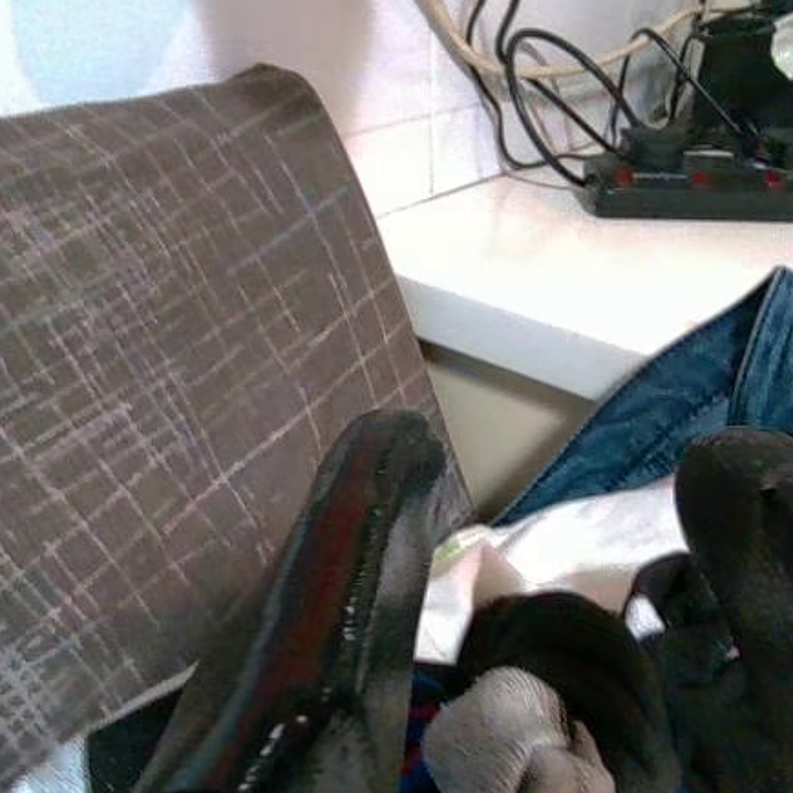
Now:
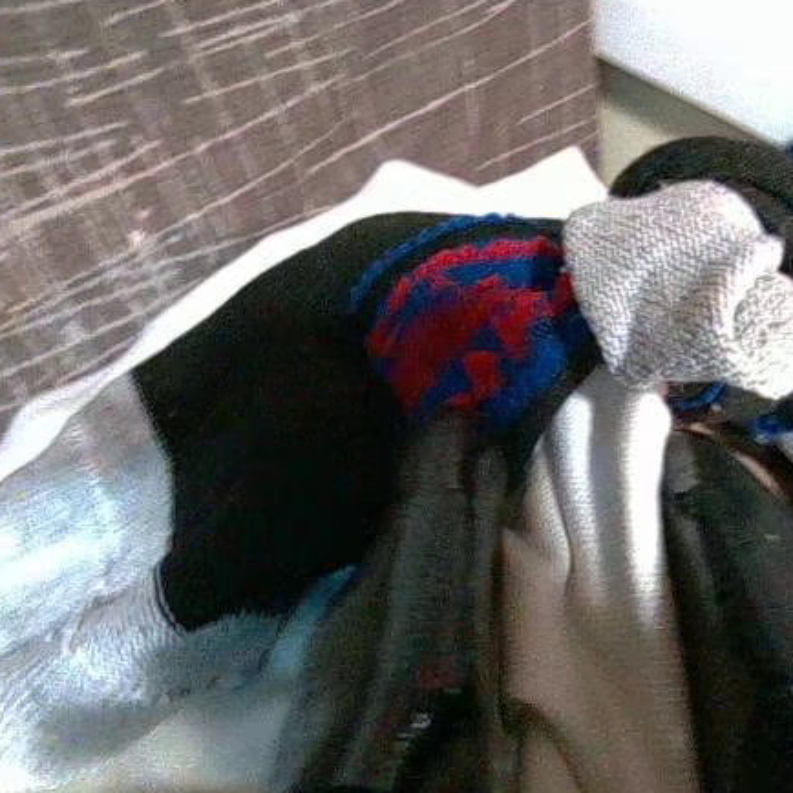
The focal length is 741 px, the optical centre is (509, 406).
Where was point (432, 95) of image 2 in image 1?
[272, 428]
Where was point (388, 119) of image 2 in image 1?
[234, 460]
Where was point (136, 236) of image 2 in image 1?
out of view
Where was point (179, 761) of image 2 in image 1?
out of view
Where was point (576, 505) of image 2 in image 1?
out of view
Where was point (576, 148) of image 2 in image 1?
hidden
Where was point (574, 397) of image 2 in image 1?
out of view
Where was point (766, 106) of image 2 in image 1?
[572, 371]
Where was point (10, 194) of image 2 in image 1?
out of view
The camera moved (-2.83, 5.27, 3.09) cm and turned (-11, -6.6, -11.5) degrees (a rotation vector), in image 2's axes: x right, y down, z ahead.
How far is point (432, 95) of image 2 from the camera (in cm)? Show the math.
Match in image 1: (272, 428)
Lens distortion: small
Without the rotation = (272, 428) rotated by (11, 6.6, 11.5) degrees = (374, 248)
Shift in y = 248 − 95 = 153 px
Pixels from centre = 248 − 406 = -158 px
Depth = (focal length × move down − pixels from centre × move ahead) ÷ shift = (741 × 5.27 − (-158) × 3.09) ÷ 153 = (3905.07 − (-488.22)) ÷ 153 = 4393.29 ÷ 153 = 28.7 cm
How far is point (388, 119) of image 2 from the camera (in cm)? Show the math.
Match in image 1: (234, 460)
Lens distortion: small
Without the rotation = (234, 460) rotated by (11, 6.6, 11.5) degrees = (334, 272)
Shift in y = 272 − 119 = 153 px
Pixels from centre = 272 − 406 = -134 px
Depth = (focal length × move down − pixels from centre × move ahead) ÷ shift = (741 × 5.27 − (-134) × 3.09) ÷ 153 = (3905.07 − (-414.06)) ÷ 153 = 4319.13 ÷ 153 = 28.2 cm
